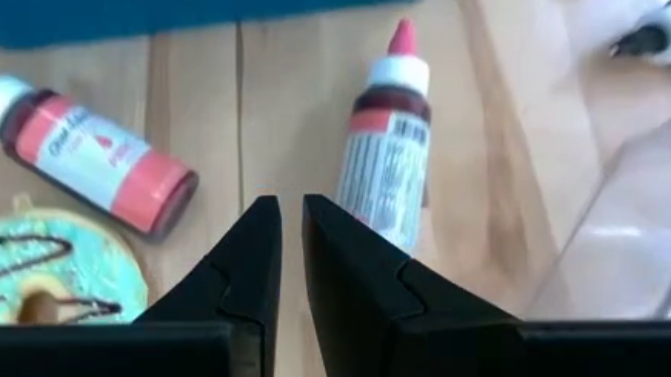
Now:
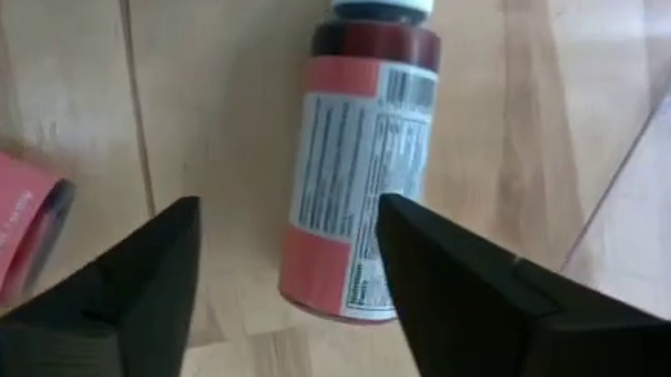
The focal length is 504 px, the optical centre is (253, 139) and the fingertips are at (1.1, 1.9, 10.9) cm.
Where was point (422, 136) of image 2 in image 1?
[418, 159]
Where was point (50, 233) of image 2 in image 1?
[182, 199]
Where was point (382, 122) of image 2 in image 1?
[391, 146]
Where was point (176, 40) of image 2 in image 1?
[268, 107]
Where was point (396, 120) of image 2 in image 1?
[399, 146]
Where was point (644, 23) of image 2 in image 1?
[590, 123]
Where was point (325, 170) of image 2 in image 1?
[356, 173]
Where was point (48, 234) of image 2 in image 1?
[181, 199]
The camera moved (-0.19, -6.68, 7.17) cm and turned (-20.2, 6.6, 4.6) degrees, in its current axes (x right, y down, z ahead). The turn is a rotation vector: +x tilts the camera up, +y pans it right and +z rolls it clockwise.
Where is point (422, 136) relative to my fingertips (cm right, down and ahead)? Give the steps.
In image 1: (418, 159)
Lens distortion: small
Corrected for the turn = (418, 159) rotated by (20.2, -6.6, -4.6) degrees = (356, -33)
Parallax in y = -33 − 136 = -169 px
Pixels from centre = -33 − 139 = -172 px
Depth = (focal length × move down − pixels from centre × move ahead) ÷ parallax = (504 × (-6.68) − (-172) × 7.17) ÷ (-169) = (-3366.72 − (-1233.24)) ÷ (-169) = -2133.48 ÷ (-169) = 12.6 cm
Right of the camera = (x − centre x) × depth ÷ focal length = (422 − 253) × 12.6 ÷ 504 = 4.2 cm
Down from the camera = (y − centre y) × depth ÷ focal length = (136 − 139) × 12.6 ÷ 504 = -0.1 cm
Offset = (right, down, depth) − fingertips = (4.2, -0.1, 12.6) − (1.1, 1.9, 10.9) = (3.1, -2.0, 1.7) cm
Between the fingers? no
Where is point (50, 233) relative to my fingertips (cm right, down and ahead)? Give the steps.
In image 1: (182, 199)
Lens distortion: small
Corrected for the turn = (182, 199) rotated by (20.2, -6.6, -4.6) degrees = (117, 26)
Parallax in y = 26 − 233 = -207 px
Pixels from centre = 26 − 139 = -113 px
Depth = (focal length × move down − pixels from centre × move ahead) ÷ parallax = (504 × (-6.68) − (-113) × 7.17) ÷ (-207) = (-3366.72 − (-810.21)) ÷ (-207) = -2556.51 ÷ (-207) = 12.4 cm
Right of the camera = (x − centre x) × depth ÷ focal length = (50 − 253) × 12.4 ÷ 504 = -5.0 cm
Down from the camera = (y − centre y) × depth ÷ focal length = (233 − 139) × 12.4 ÷ 504 = 2.3 cm
Offset = (right, down, depth) − fingertips = (-5.0, 2.3, 12.4) − (1.1, 1.9, 10.9) = (-6.1, 0.4, 1.5) cm
Between the fingers? no
